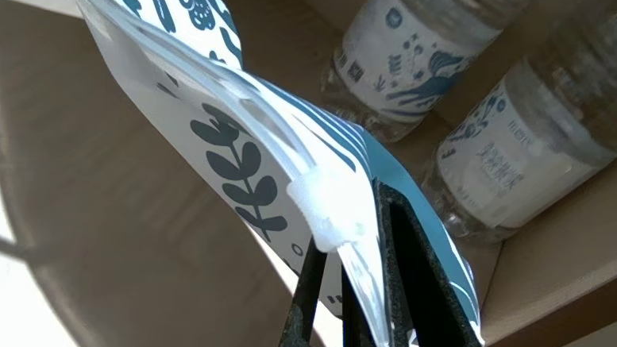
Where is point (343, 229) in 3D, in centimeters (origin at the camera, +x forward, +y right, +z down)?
(9.2, 0.6, 1.0)

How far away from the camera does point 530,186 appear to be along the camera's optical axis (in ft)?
0.855

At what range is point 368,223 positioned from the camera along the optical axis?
9.5 centimetres

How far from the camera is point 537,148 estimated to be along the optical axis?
0.250 meters

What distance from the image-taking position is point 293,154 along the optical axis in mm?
100

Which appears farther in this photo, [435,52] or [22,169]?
[435,52]

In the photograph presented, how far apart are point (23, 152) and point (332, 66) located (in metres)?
0.173

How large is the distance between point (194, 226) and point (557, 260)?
170mm

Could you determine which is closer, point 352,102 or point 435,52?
point 435,52

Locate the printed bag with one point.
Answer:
(182, 86)

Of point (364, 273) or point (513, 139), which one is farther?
point (513, 139)

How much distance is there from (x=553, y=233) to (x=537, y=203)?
0.018 metres

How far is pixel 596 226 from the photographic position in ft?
0.759

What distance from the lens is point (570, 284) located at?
216 millimetres

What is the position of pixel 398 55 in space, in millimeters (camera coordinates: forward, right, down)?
(272, 47, -61)

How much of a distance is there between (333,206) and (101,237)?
135 mm

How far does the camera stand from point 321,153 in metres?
0.101

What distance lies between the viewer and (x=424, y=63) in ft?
0.888
